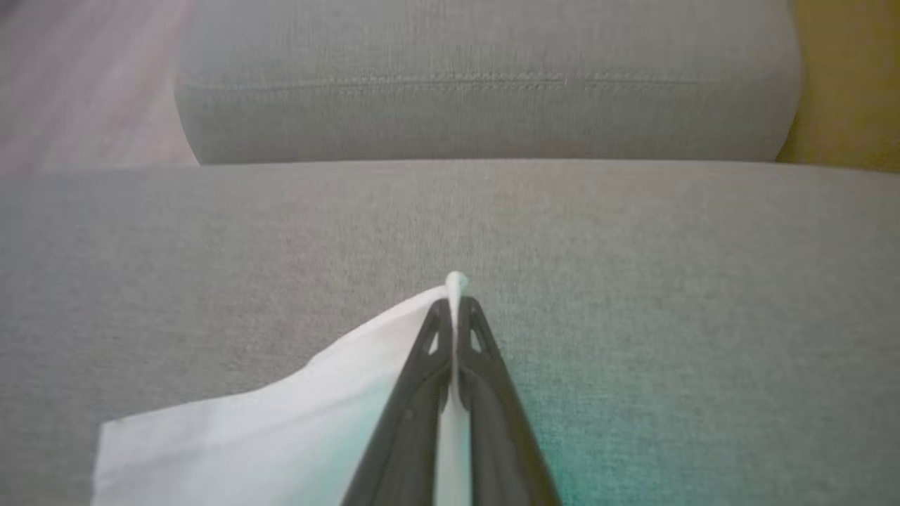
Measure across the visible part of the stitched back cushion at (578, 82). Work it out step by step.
Physical span: about 50.3 cm
Opposite edges: (177, 82), (800, 82)
Span in the image = 800 - 177 = 623 px
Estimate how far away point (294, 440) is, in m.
0.115
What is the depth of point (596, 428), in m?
0.114
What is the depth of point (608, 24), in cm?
24.0
